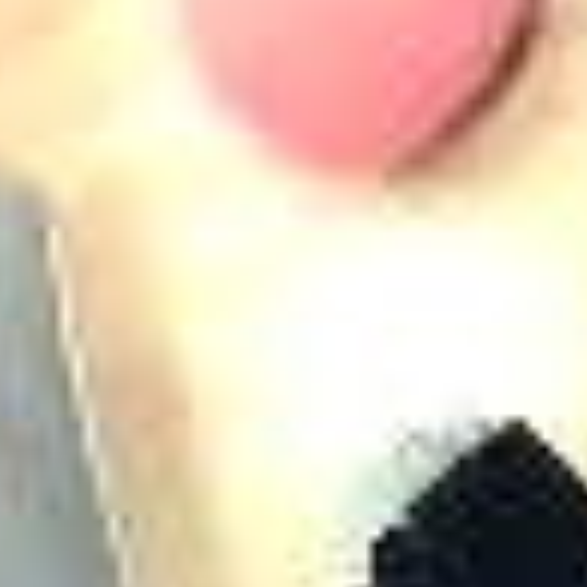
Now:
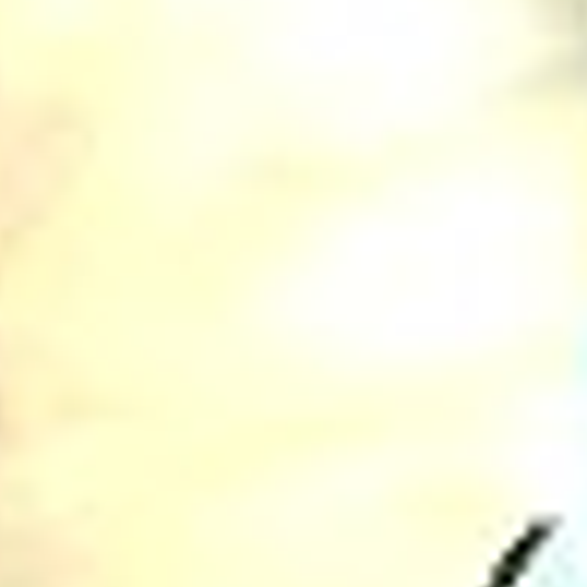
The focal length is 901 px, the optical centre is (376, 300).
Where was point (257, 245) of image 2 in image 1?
out of view
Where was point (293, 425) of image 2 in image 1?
out of view
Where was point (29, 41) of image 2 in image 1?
out of view
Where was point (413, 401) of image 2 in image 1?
out of view
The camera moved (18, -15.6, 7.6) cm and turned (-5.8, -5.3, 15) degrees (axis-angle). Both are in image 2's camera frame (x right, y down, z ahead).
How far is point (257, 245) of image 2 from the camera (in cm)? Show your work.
Match in image 1: out of view, so can't triangulate
Estimated depth ≈ 13.4 cm
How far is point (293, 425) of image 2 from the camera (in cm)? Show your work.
Match in image 1: out of view, so can't triangulate
Estimated depth ≈ 13.7 cm
